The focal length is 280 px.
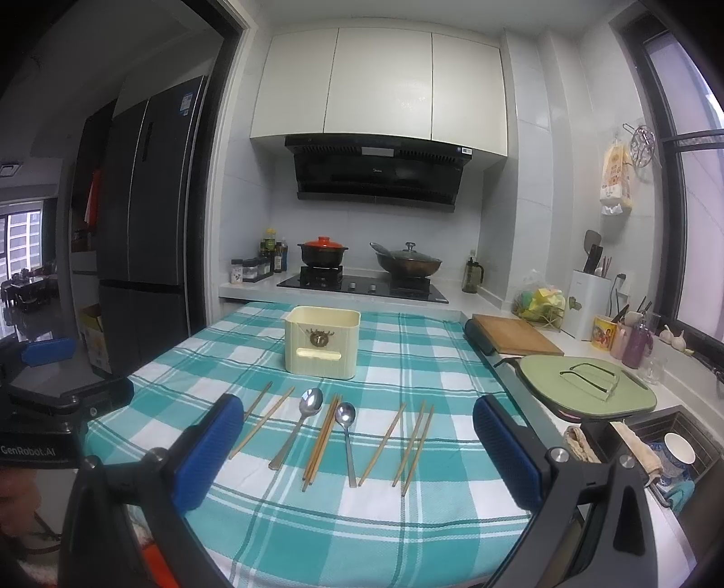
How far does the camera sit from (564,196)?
85.4 cm

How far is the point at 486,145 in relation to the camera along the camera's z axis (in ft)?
3.35

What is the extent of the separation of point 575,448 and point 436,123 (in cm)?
129.9

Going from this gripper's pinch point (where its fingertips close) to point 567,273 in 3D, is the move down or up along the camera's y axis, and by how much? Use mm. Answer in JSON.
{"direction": "up", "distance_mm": 194}

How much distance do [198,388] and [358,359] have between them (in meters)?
0.39

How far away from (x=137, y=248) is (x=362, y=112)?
4.215 feet

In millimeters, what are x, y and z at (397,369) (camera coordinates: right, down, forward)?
(98, 138, 668)

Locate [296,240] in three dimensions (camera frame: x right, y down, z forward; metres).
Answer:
(-0.365, -0.431, 1.604)

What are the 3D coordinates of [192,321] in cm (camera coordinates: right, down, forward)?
(-74.3, 3.8, 110.1)

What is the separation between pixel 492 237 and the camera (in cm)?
127.1

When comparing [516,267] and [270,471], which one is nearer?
[270,471]

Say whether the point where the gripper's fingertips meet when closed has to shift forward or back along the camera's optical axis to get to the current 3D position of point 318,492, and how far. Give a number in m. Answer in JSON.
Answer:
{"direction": "forward", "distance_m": 0.173}

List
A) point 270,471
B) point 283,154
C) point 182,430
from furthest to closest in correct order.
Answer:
1. point 283,154
2. point 182,430
3. point 270,471

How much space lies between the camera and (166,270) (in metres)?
1.06

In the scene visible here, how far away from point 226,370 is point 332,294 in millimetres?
614

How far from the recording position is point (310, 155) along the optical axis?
125.2 centimetres

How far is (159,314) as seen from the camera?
111.9 cm

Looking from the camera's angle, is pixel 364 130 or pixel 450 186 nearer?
pixel 364 130

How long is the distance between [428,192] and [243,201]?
947 mm

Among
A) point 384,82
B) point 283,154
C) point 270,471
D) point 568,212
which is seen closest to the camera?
point 270,471

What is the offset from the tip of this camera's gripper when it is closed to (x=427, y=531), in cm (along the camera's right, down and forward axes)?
(8.3, 22.2, 11.7)

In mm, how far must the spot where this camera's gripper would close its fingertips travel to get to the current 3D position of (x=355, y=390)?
454

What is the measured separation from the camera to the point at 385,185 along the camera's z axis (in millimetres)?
1345

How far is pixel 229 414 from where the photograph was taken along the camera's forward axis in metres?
0.09

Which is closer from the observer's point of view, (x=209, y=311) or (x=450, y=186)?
(x=209, y=311)

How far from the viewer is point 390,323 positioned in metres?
0.99

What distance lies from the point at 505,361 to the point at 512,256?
2.139ft
